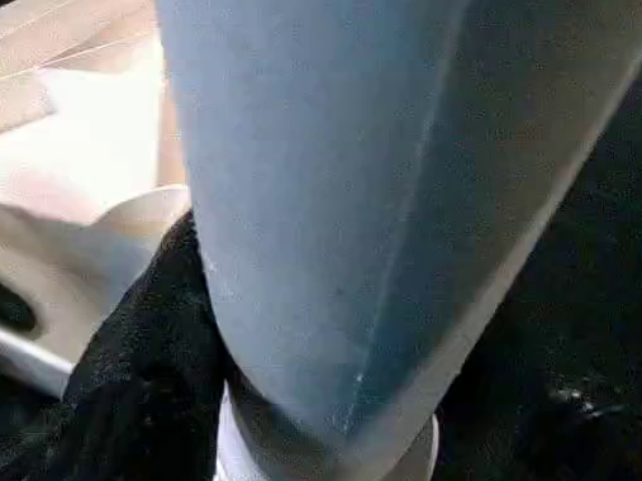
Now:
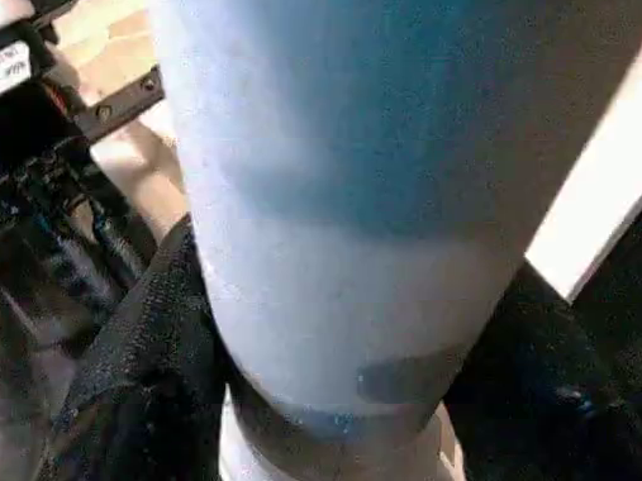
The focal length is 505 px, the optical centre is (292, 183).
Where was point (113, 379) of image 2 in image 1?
on the gripper
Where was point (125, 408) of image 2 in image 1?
on the gripper
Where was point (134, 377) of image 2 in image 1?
on the gripper
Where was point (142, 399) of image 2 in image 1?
on the gripper
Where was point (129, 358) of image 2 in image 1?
on the gripper
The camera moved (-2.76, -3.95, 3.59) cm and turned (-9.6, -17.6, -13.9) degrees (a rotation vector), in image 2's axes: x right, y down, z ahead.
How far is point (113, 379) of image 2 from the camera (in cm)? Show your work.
Match in image 1: it moves with the camera, so can't triangulate
Depth by eye ≈ 6.5 cm
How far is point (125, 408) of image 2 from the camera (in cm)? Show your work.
Match in image 1: it moves with the camera, so can't triangulate
Depth by eye ≈ 6.2 cm
